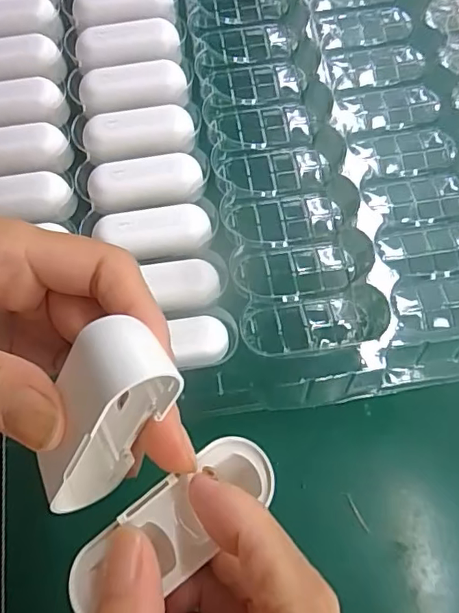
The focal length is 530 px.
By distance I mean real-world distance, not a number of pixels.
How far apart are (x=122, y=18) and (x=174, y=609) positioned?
303mm

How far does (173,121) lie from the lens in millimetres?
284

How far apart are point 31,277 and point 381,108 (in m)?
0.247

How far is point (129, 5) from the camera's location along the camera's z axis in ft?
0.991

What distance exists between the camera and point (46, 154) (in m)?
0.280

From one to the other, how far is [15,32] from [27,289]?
0.217 metres

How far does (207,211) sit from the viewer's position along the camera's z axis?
0.277 meters

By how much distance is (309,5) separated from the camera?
33.1 centimetres

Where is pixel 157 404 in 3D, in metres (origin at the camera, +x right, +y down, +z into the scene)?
(-0.021, 0.026, 0.149)

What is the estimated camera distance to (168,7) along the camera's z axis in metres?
0.303

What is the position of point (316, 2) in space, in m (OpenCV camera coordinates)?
(0.056, -0.203, 0.331)

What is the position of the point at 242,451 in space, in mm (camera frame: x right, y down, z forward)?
(3, 40, 158)

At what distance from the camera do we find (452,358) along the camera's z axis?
11.28 inches

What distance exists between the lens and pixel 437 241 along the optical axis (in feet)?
0.989

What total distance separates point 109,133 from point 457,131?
0.207m

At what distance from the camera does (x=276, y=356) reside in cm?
28.3

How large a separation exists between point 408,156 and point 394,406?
0.491ft
